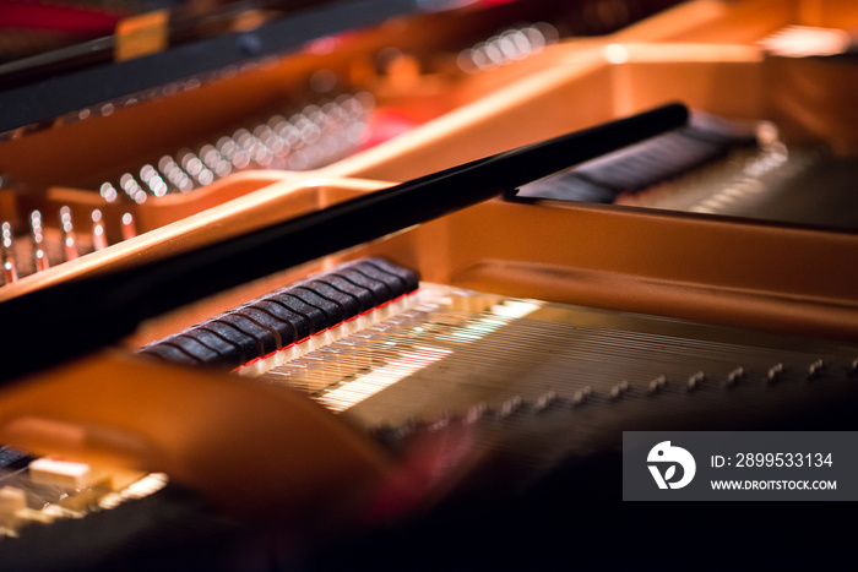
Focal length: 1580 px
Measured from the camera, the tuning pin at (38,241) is 88.0 centimetres away.
